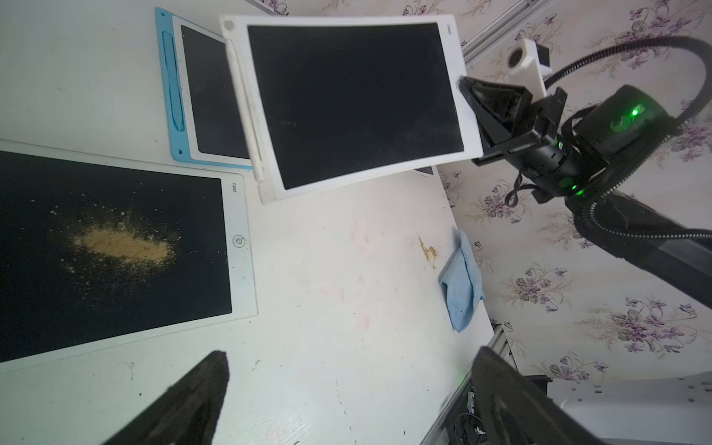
> As a diptych made by cutting this image in two, which panel shows the blue-framed tablet located at column 169, row 88, left or right?
[a] left
[b] right
a
> If this photo were flipped upside down, would the blue-framed tablet located at column 169, row 88 appear above the powder-dusted tablet located at column 116, row 304?
[a] yes
[b] no
b
> If you stood opposite the camera facing the lens, which side is the blue-framed tablet located at column 169, row 88 on, left or right?
[a] right
[b] left
a
> Suppose someone nudged the powder-dusted tablet located at column 116, row 304 closer to the gripper. In the camera's view, would it shift right or left?
[a] right
[b] left
a
> Rejecting the object shown lower in the frame, which of the powder-dusted tablet located at column 116, row 304 or the blue-framed tablet located at column 169, row 88 would be chosen?
[a] the blue-framed tablet
[b] the powder-dusted tablet
a
